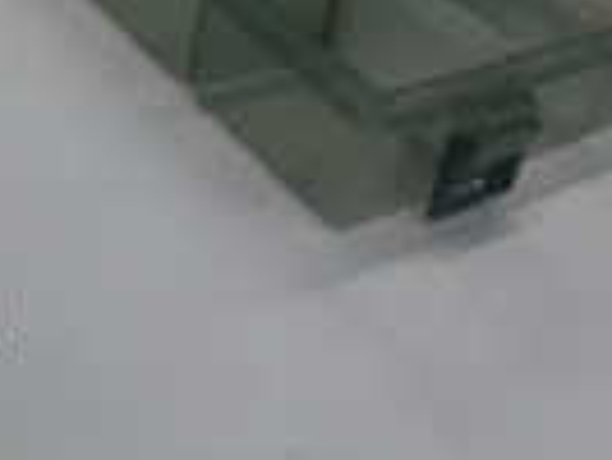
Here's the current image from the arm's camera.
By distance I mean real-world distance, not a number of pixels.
(1) Now find how far pixel (89, 25) is from pixel (600, 11). Reply in plain English.
Solution: The distance is about 14.4 centimeters.
(2) closer one? pixel (89, 25) / pixel (393, 338)
Reply in plain English.
Solution: Going with pixel (393, 338).
(3) Given pixel (365, 402) and pixel (471, 6), return the one closer to the camera. Reply in plain English.
Solution: Pixel (365, 402) is nearer the lens.
(4) Depth of pixel (218, 6) from the viewer? Reply in plain English.
Solution: 23.8 centimeters or so.
(5) Report the point-to-point distance between pixel (462, 80) and pixel (218, 6). Reply in plain English.
Solution: ~6.2 centimeters
